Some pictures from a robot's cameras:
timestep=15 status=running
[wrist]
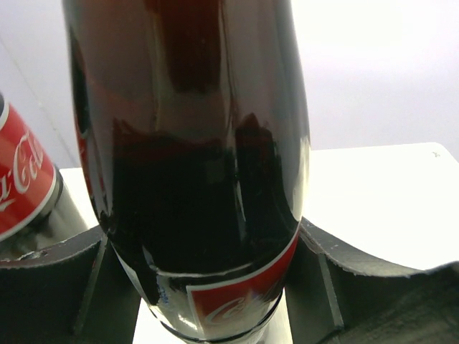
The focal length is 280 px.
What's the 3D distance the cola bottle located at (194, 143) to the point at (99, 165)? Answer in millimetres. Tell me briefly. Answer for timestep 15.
approx 25 mm
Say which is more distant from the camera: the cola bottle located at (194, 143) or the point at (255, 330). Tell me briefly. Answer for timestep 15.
The point at (255, 330) is deeper.
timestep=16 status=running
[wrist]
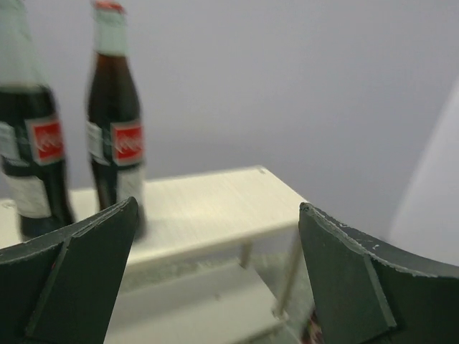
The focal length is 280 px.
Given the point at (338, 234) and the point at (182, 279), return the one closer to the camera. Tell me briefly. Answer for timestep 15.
That's the point at (182, 279).
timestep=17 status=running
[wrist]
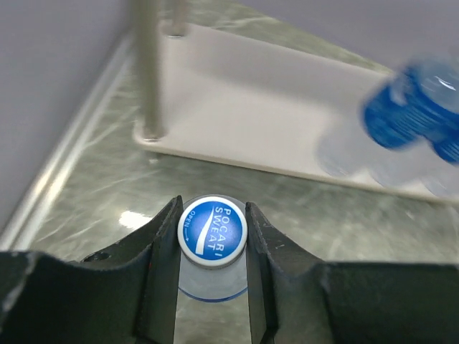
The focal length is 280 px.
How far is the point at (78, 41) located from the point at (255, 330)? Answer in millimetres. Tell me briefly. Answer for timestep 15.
Roughly 112 mm.
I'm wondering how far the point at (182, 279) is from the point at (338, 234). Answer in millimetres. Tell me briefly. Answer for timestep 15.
I'd say 233 mm.
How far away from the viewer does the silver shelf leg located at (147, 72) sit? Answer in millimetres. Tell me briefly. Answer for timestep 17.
220 mm, roughly.
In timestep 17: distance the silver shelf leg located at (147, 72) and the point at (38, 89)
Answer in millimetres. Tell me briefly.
189 mm
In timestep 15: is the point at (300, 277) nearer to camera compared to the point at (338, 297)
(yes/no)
no
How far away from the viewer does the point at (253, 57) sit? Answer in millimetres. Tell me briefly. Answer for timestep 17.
Approximately 403 mm.
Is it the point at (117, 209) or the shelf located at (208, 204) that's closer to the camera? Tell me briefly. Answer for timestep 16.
The point at (117, 209) is the nearer one.
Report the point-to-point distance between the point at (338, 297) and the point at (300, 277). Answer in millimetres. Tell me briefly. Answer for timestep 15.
Looks like 36 mm.
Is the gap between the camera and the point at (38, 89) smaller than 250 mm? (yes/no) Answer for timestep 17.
no
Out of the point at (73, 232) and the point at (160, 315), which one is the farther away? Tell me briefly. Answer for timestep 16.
It's the point at (160, 315).
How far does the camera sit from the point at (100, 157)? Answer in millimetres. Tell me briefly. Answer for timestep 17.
375 mm from the camera.
